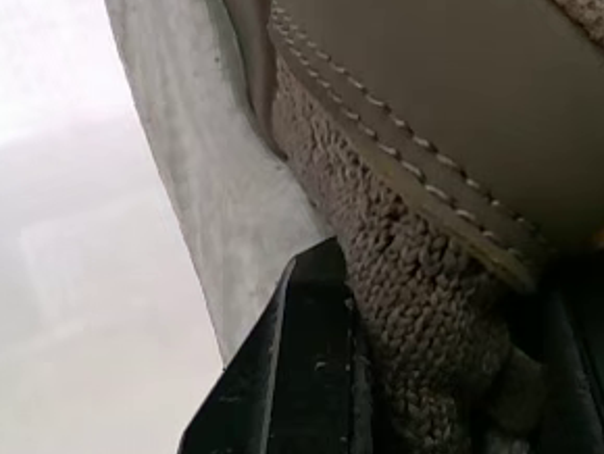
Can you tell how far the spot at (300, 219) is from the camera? Approx. 9.9 cm
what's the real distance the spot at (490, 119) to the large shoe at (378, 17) Approx. 1.4 cm
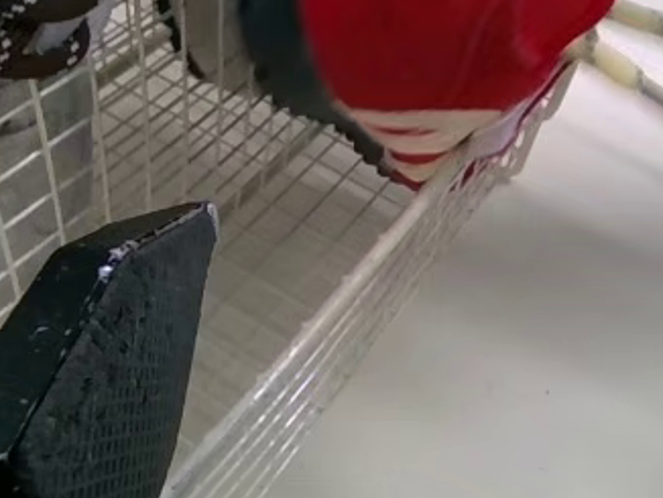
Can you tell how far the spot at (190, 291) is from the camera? Approx. 9.2 cm
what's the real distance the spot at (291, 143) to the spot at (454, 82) Approx. 19.4 cm
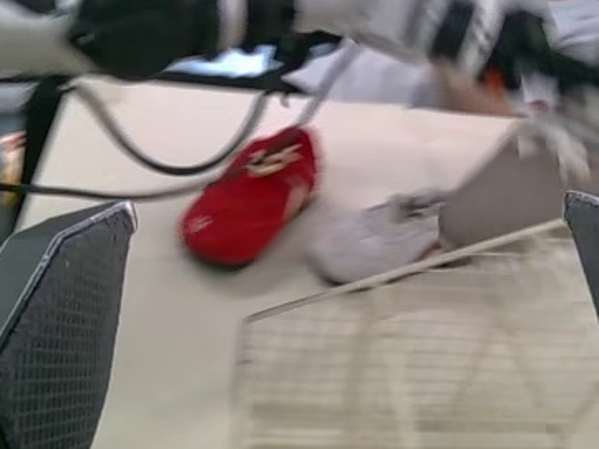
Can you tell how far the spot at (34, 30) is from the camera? Approx. 31.5 cm
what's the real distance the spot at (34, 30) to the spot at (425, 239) Approx. 32.2 cm
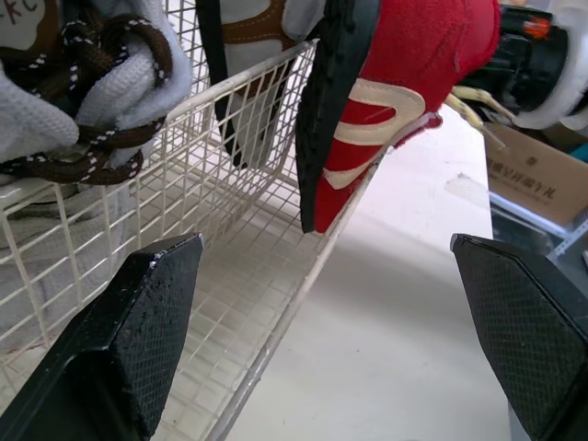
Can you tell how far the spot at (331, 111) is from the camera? Approx. 14.2 cm
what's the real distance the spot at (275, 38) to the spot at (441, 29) Approx. 7.2 cm
